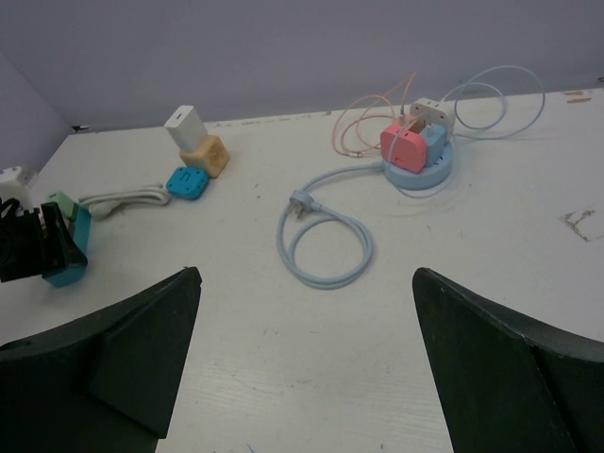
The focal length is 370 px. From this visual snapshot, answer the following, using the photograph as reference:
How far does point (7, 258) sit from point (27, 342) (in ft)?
1.683

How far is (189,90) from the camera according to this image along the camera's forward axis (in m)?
0.763

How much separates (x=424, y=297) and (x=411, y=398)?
0.975 feet

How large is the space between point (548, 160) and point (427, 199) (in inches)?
6.99

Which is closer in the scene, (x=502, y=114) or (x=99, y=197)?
(x=502, y=114)

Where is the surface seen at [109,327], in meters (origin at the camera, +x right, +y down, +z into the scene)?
(-0.046, 0.022, 0.085)

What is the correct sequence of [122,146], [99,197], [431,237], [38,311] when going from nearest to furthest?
1. [431,237]
2. [38,311]
3. [99,197]
4. [122,146]

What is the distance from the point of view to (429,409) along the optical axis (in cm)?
37.5

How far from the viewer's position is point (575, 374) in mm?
59

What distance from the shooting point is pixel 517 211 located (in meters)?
0.481

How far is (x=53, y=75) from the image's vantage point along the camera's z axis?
0.804 meters

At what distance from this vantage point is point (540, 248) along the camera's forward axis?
17.52 inches

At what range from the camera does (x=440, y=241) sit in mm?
483

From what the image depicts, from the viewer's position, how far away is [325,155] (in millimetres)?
628

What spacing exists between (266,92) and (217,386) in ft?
1.794

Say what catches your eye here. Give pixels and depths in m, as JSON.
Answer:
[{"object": "strip", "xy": [66, 276], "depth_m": 0.591}]

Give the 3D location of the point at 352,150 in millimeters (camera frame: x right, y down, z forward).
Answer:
(71, -137, 620)

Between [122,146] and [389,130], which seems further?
[122,146]
